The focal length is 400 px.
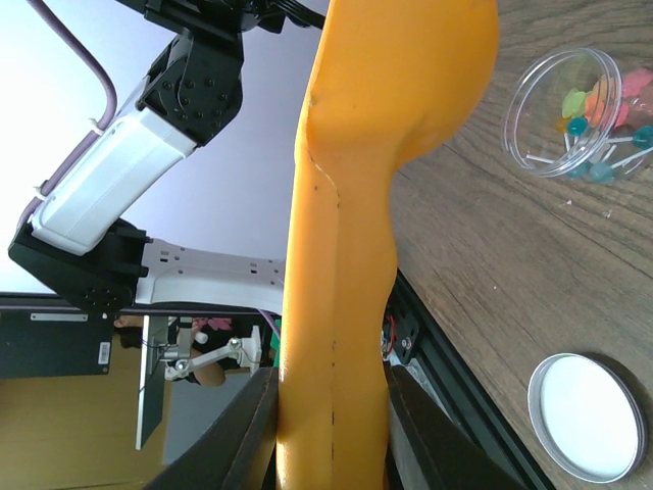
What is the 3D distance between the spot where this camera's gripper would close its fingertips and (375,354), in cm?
2.0

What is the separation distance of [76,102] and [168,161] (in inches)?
17.19

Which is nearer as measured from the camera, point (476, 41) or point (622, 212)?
point (476, 41)

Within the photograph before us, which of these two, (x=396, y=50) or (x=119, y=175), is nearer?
(x=396, y=50)

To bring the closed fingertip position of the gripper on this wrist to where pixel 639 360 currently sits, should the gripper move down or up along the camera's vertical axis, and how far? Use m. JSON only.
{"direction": "down", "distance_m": 0.041}

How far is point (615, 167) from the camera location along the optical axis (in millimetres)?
278

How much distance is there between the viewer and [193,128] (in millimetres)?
315

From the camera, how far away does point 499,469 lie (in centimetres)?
5.6

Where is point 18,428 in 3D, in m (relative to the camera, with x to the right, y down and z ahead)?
(-2.029, 1.217, 2.618)

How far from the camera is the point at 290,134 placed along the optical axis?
0.744 metres

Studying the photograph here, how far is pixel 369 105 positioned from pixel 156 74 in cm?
27.1

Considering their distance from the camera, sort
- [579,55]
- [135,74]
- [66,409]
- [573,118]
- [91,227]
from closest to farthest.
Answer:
[573,118] → [579,55] → [91,227] → [135,74] → [66,409]

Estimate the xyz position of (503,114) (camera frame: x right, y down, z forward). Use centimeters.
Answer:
(17.8, -12.9, 39.4)

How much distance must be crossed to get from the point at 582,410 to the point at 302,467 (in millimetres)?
298

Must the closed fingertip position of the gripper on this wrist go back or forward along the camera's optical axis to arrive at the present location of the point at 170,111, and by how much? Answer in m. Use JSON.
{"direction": "forward", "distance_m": 0.206}

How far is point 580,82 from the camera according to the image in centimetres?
31.3

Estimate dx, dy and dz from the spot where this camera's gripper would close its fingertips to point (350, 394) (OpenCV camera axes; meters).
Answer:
(0.004, -0.005, -0.017)

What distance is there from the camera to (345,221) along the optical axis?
8.5 cm

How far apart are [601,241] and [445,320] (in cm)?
20.5

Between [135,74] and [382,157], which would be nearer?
[382,157]

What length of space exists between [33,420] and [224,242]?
2806 millimetres

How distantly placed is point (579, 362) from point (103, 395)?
3274mm

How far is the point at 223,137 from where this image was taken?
715 millimetres

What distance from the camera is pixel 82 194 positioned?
13.81 inches

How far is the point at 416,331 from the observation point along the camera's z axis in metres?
0.500

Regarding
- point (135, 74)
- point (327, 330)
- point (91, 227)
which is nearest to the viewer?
point (327, 330)

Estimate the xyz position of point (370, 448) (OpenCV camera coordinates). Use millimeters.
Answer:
(9, 40, 78)
